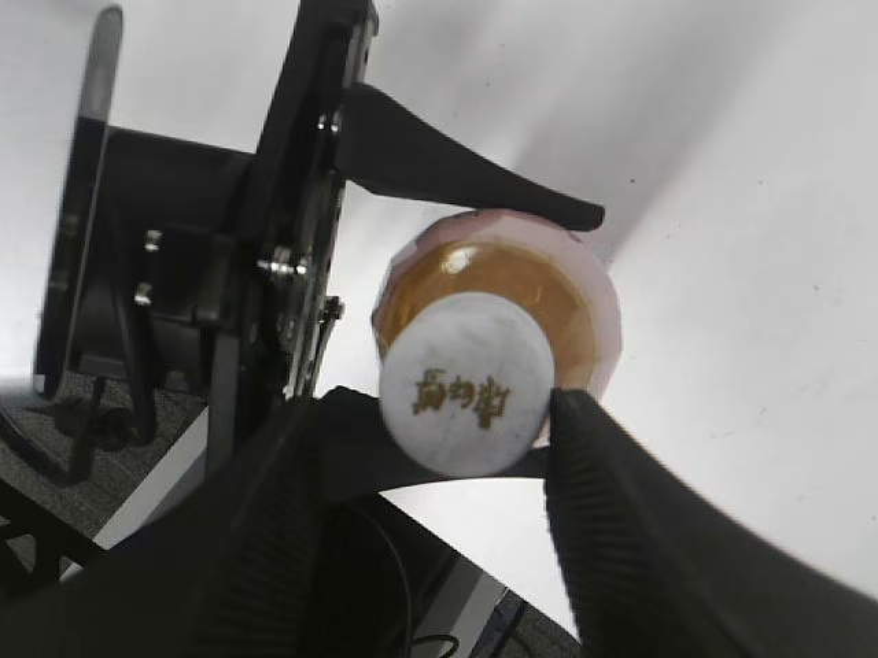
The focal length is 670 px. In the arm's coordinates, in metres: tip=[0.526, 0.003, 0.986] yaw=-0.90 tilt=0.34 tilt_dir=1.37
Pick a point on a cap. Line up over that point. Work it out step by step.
Cap: pixel (467, 381)
Spot straight below the gripper: (435, 445)
Error right in the image ≈ 0.007 m
Error up in the image ≈ 0.014 m
Image right, in the arm's axes = (cos(yaw), sin(yaw)) = (cos(-0.90), sin(-0.90)) = (0.622, -0.783)
Image up, in the arm's axes = (-sin(yaw), cos(yaw)) = (0.783, 0.622)
Move = error right × image right + error up × image up = 0.007 × (0.622, -0.783) + 0.014 × (0.783, 0.622) = (0.015, 0.003) m
Target = tip + move = (0.526, 0.003) + (0.015, 0.003) = (0.541, 0.006) m
Length of the move = √(0.015² + 0.003²) = 0.015 m
Lined up to begin with (within 0.02 m)? 0.015 < 0.02, so yes
